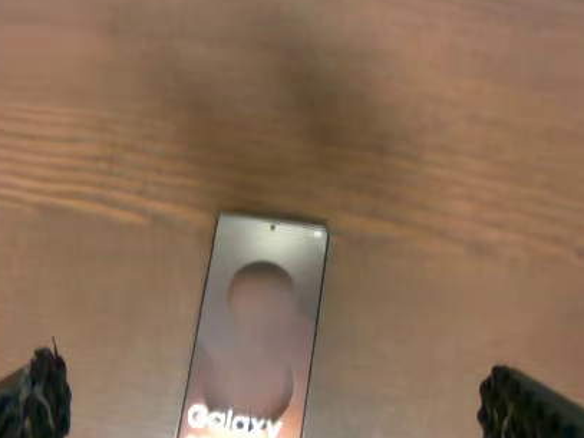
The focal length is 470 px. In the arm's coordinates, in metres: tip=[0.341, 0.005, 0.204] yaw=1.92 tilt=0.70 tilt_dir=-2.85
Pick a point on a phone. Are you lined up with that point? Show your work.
Phone: at (261, 326)
Where the gripper would land if lowered straight down: (264, 360)
Gap right in the picture ≈ -0.003 m
Gap up in the picture ≈ 0.020 m
Picture right, in the arm's axes = (cos(yaw), sin(yaw)) = (cos(1.92), sin(1.92)) = (-0.342, 0.940)
Picture up, in the arm's axes = (-sin(yaw), cos(yaw)) = (-0.940, -0.342)
Move = gap right × picture right + gap up × picture up = -0.003 × (-0.342, 0.940) + 0.020 × (-0.940, -0.342) = (-0.018, -0.010) m
Target = tip + move = (0.341, 0.005) + (-0.018, -0.010) = (0.323, -0.005) m
Distance to move = √((-0.018)² + (-0.010)²) = 0.021 m
Lined up (within 0.02 m)? 0.021 ≥ 0.02, so no
